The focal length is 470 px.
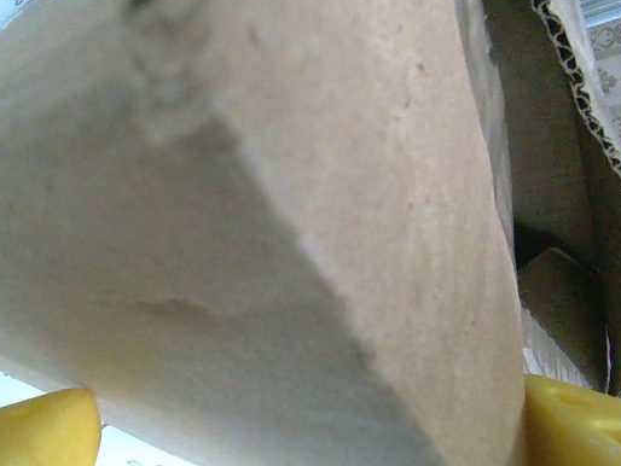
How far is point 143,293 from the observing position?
0.065 m

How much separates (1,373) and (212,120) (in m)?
0.155

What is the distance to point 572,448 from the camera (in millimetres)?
70

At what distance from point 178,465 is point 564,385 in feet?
0.603

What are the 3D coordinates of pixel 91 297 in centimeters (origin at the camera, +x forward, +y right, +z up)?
(7.1, -3.4, -1.0)

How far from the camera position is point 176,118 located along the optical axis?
0.159 ft

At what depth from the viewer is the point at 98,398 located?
0.336ft

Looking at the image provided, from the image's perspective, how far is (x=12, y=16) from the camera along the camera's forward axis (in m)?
0.170

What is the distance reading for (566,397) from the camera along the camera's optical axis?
0.082 metres

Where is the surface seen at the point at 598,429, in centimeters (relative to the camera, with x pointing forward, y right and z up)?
(7.1, 4.2, -2.9)

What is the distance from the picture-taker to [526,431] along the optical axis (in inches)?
3.22

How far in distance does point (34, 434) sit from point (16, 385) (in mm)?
107

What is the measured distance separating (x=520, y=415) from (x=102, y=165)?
79 mm

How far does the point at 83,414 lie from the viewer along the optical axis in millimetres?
86

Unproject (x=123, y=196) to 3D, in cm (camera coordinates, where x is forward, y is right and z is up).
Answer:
(5.5, -2.2, 0.4)

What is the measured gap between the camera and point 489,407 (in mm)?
74
